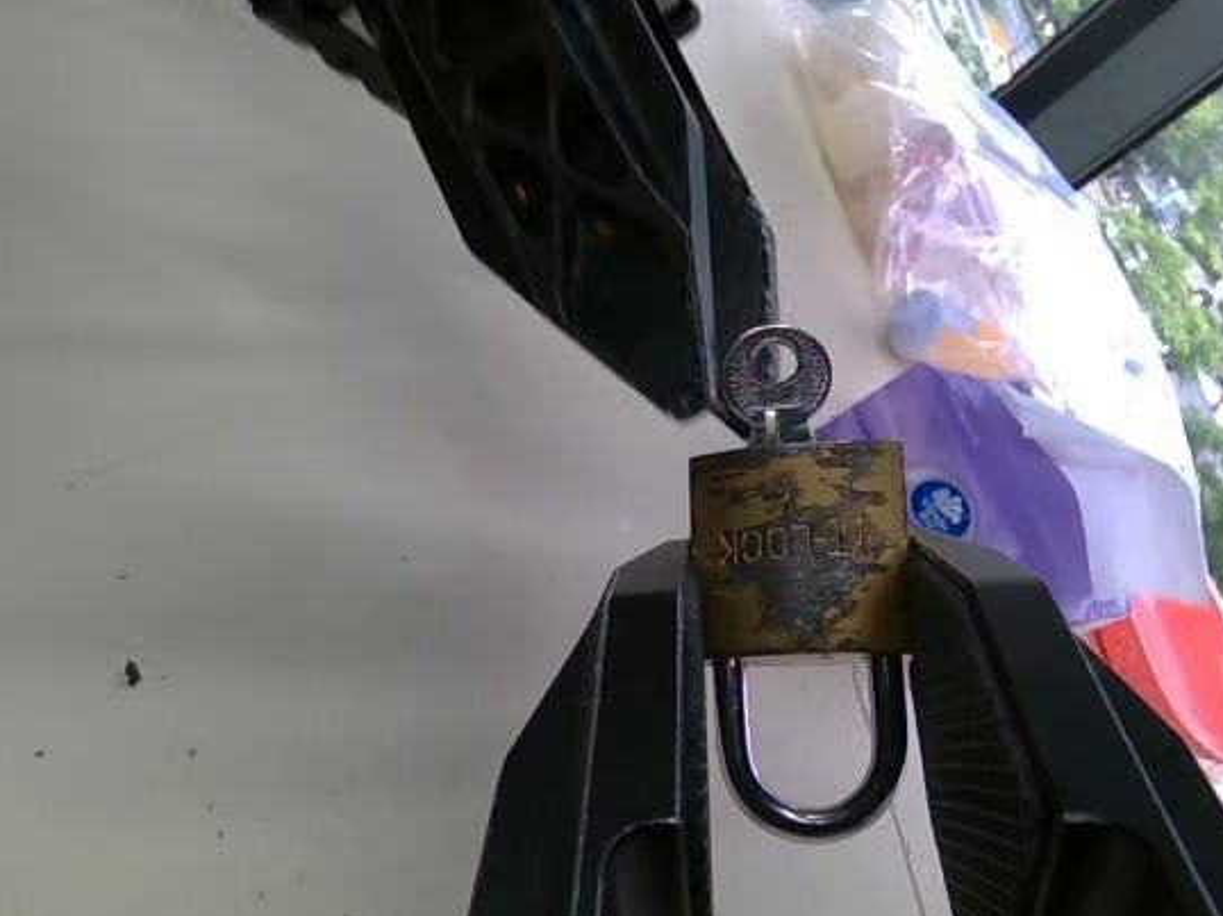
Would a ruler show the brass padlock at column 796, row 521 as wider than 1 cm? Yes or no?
yes
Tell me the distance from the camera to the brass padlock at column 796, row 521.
9.5 cm
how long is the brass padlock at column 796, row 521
5.7 cm
